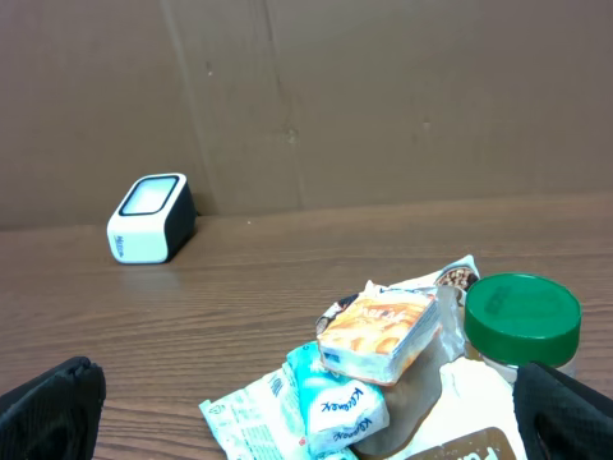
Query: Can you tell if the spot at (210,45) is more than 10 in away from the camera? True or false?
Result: true
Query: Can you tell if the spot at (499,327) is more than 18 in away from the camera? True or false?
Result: false
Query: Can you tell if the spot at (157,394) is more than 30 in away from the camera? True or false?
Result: false
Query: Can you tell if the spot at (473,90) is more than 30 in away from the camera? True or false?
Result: false
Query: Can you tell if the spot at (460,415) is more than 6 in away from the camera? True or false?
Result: true
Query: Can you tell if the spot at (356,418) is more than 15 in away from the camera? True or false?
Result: false
